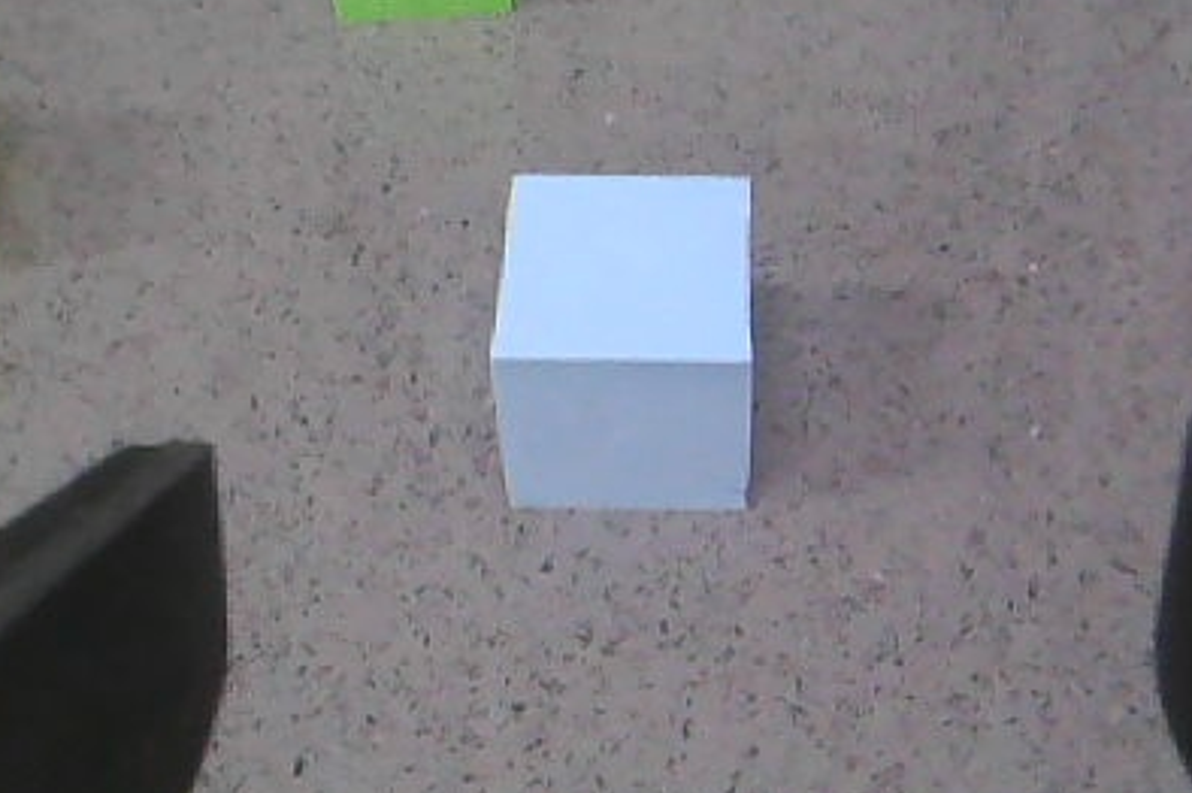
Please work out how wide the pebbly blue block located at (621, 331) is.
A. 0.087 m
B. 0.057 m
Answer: B
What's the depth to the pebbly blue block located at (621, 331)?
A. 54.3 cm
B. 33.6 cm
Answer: B
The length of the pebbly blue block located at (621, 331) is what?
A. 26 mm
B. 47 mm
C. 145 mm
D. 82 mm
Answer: D
